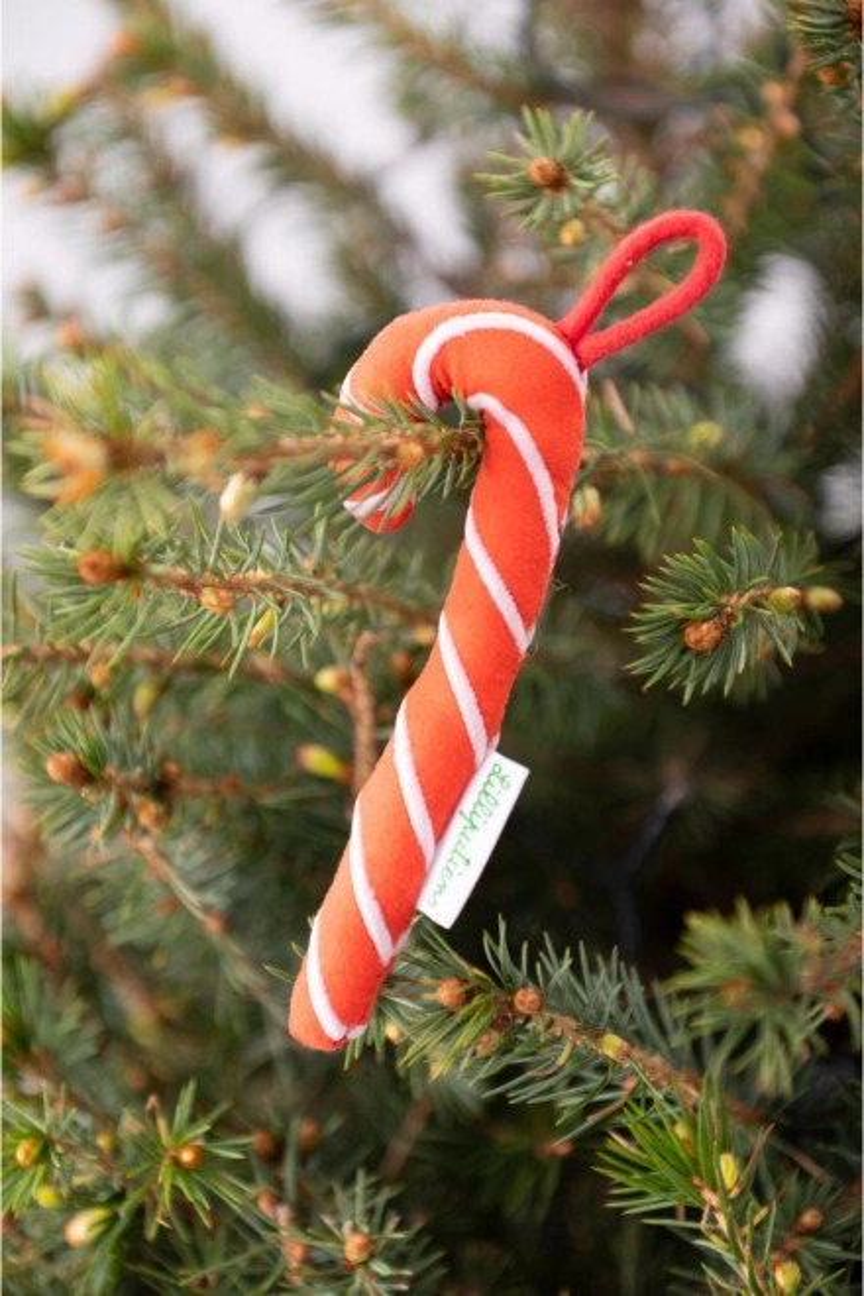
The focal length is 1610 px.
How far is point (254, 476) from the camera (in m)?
0.272
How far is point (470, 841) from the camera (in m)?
0.299
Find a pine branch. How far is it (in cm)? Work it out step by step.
Location: (729, 613)
Edge pixels: (631, 666), (819, 568)
Apparent size = sqrt((819 - 631)^2 + (666 - 568)^2) = 212 px
Actual size: about 3.9 cm
Depth = focal length * actual size / apparent size = 1610 * 3.9 / 212 = 29.6 cm
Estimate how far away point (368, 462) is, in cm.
27.2
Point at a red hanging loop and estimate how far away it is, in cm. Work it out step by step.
Location: (656, 309)
Edge pixels: (574, 348), (715, 222)
Apparent size = sqrt((715 - 574)^2 + (348 - 222)^2) = 189 px
Actual size: about 3.4 cm
Depth = focal length * actual size / apparent size = 1610 * 3.4 / 189 = 29.0 cm
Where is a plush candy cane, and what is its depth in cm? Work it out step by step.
Location: (478, 595)
Edge pixels: (324, 1043), (637, 230)
Apparent size = sqrt((637 - 324)^2 + (1043 - 230)^2) = 871 px
Actual size: about 15.7 cm
Depth = focal length * actual size / apparent size = 1610 * 15.7 / 871 = 29.0 cm
